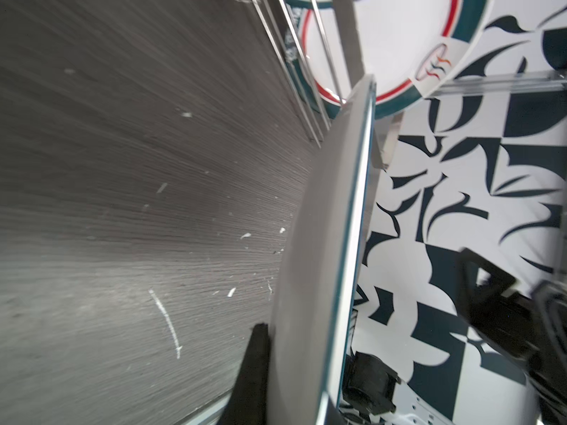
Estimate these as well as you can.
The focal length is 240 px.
(1) Estimate depth: pixel 527,326. Tell me briefly.
Solution: Close to 9.4 in.
(2) Check if pixel 48,390 is closer to camera than pixel 390,387.
Solution: Yes.
(3) How far off is pixel 126,323 from whoever took this picture? Tell me briefly.
Solution: I'd estimate 6.9 in.
(4) More than 3 in between the camera and pixel 119,295?
Solution: Yes.
(5) Which lies at a shorter distance from the camera: pixel 157,369 or pixel 22,285? Tell me briefly.
Solution: Pixel 22,285, it seems.
(6) If you measured straight from pixel 22,285 to pixel 126,323 with a ruler, what would you get? Tell me briefly.
Solution: Just about 2.7 in.
